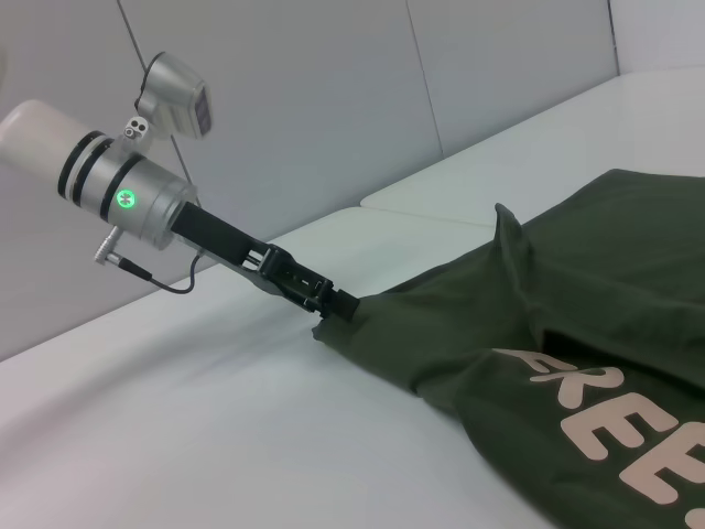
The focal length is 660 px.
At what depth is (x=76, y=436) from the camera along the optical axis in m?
0.55

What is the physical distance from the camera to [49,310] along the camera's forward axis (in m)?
0.80

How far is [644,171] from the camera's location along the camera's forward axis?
2.419ft

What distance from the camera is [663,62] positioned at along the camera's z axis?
1138mm

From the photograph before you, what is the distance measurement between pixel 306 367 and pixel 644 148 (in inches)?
20.53

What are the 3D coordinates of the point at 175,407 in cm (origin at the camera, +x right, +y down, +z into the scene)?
(-15.1, 11.6, 55.1)

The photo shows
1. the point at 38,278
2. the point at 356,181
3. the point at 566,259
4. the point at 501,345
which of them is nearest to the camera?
the point at 501,345

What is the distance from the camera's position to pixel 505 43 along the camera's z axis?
3.563 feet

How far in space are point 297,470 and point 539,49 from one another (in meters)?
0.92

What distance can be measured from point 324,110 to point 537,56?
1.364 feet

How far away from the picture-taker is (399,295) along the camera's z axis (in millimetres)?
606

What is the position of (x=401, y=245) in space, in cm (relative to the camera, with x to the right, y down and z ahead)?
(4.8, -2.3, 75.3)

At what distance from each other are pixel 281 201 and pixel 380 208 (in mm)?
141

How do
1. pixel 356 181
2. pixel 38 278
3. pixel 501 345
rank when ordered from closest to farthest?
1. pixel 501 345
2. pixel 38 278
3. pixel 356 181

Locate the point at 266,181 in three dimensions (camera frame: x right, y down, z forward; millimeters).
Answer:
(-128, -116, 915)

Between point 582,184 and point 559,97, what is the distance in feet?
1.55

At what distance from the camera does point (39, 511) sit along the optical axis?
466 mm

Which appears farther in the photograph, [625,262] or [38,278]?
[38,278]

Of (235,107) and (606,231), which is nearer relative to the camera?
(606,231)

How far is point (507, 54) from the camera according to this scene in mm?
1094

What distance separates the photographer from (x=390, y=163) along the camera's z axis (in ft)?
3.35

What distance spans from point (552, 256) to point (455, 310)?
11.3cm

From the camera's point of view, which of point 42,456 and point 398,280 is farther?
point 398,280
